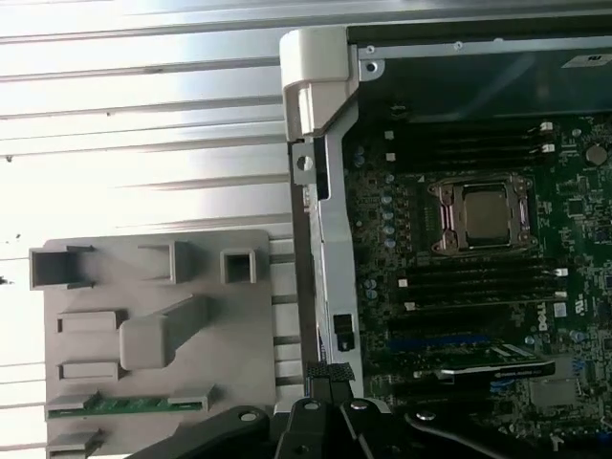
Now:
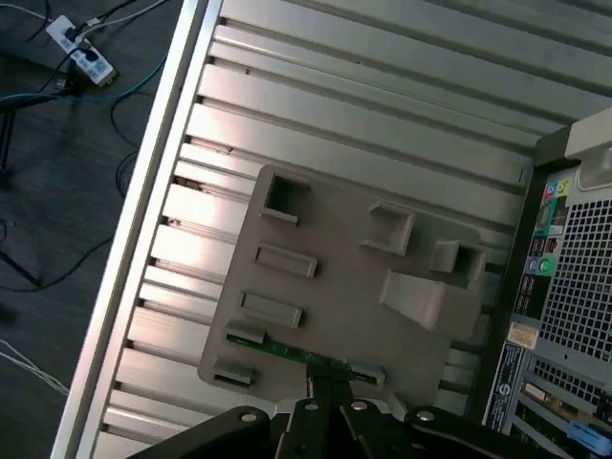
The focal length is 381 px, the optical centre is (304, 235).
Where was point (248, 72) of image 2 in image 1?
[9, 159]
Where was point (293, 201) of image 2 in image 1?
[81, 264]
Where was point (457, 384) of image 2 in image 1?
[293, 377]
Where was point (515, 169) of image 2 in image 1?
[281, 159]
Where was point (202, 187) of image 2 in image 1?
[5, 280]
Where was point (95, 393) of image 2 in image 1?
out of view
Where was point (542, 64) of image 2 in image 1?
[273, 54]
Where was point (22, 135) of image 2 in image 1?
out of view
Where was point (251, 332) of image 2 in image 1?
[75, 399]
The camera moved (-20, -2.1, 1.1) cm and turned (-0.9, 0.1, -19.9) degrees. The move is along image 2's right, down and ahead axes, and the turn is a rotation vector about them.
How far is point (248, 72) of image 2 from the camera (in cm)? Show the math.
Same point in image 1: (9, 159)
Lens distortion: small
Without the rotation = (9, 159) rotated by (0.9, -0.1, 19.9) degrees = (51, 56)
Parallax in x = 51 - 248 = -197 px
Pixels from centre = 51 - 304 = -253 px
Depth = (focal length * move right - pixels from centre * move ahead) / parallax = (381 * (-20) - (-253) * 1.1) / (-197) = (-7620 - (-278.3)) / (-197) = -7341.7 / (-197) = 37.3 cm
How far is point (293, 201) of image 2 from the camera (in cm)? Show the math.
Same point in image 1: (81, 264)
Lens distortion: small
Without the rotation = (81, 264) rotated by (0.9, -0.1, 19.9) degrees = (84, 180)
Parallax in x = 84 - 293 = -209 px
Pixels from centre = 84 - 304 = -220 px
Depth = (focal length * move right - pixels from centre * move ahead) / parallax = (381 * (-20) - (-220) * 1.1) / (-209) = (-7620 - (-242)) / (-209) = -7378 / (-209) = 35.3 cm
